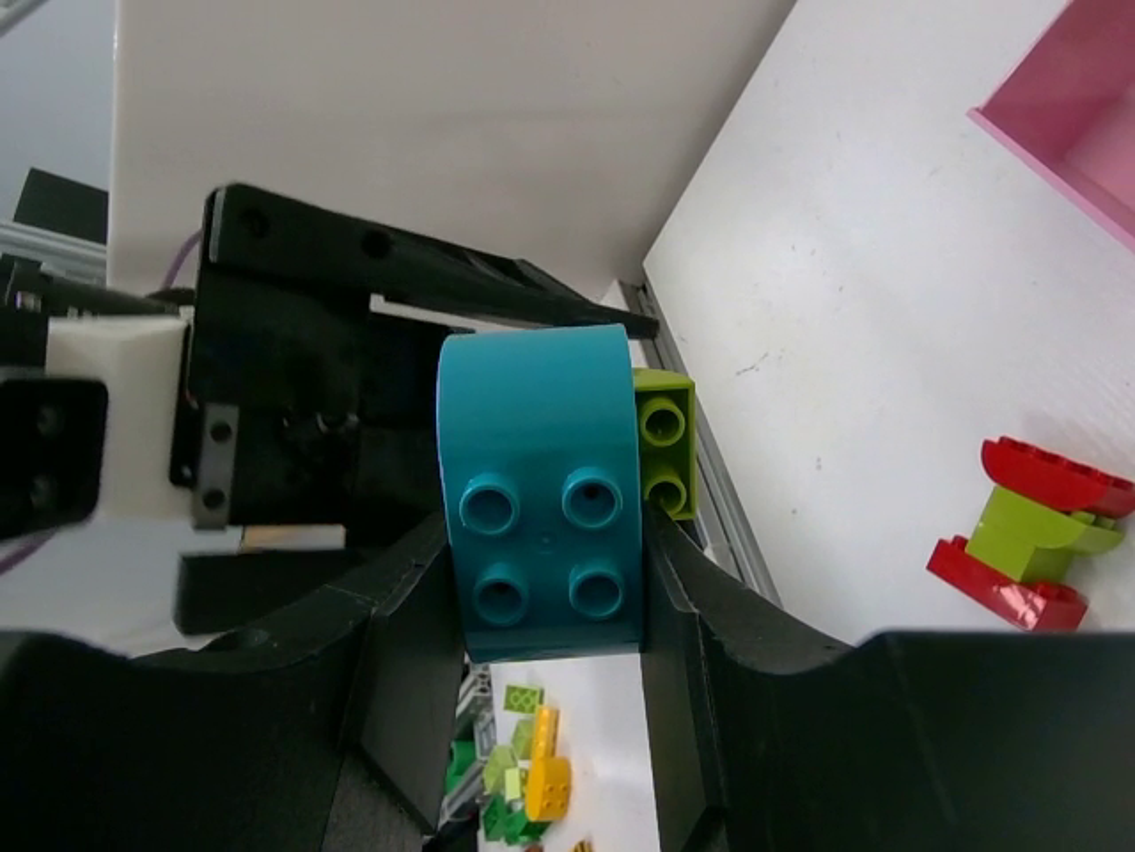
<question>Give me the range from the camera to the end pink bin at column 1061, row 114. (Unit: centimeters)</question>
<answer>36.0 cm.</answer>
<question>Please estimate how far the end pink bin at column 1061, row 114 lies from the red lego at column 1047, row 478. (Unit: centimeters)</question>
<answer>19.3 cm.</answer>
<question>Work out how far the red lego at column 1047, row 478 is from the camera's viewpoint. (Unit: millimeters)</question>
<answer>326 mm.</answer>
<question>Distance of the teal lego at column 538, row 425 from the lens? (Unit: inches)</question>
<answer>4.3 in.</answer>
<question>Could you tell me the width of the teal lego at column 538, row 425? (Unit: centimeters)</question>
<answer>3.1 cm.</answer>
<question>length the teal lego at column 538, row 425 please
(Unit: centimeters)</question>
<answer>5.6 cm.</answer>
